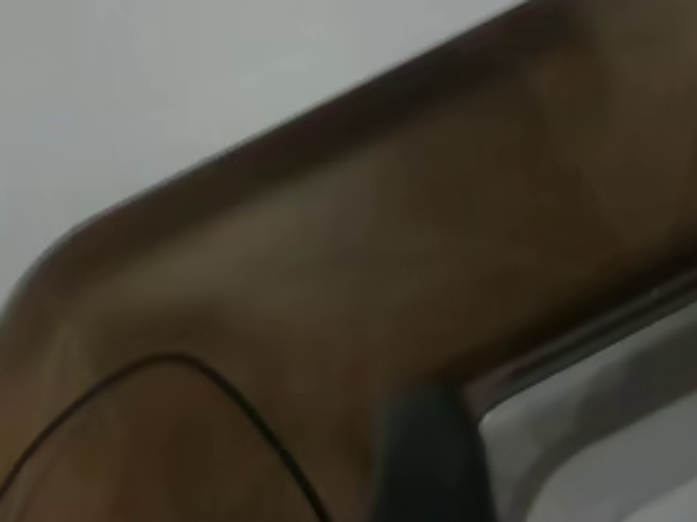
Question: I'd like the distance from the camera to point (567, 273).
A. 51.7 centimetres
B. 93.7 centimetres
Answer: B

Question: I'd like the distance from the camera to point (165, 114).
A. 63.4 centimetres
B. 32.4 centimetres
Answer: B

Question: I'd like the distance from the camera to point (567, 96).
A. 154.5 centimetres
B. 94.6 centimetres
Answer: B

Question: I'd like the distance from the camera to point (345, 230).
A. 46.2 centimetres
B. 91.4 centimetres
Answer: B

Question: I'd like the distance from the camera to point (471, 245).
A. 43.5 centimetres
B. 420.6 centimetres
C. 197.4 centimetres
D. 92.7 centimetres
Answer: D

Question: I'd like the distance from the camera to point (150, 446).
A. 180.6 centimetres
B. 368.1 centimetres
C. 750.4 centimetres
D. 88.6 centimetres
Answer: D

